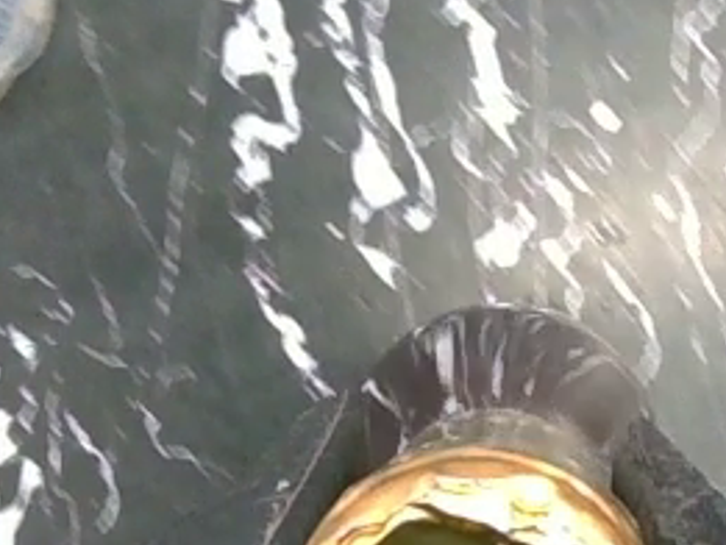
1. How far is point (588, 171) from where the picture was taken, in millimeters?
400
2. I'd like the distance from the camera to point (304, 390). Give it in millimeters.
412
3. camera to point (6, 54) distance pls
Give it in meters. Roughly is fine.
0.41
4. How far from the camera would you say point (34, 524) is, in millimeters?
424
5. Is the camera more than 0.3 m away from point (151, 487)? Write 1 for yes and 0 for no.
1
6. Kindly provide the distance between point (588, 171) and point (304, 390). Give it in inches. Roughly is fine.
5
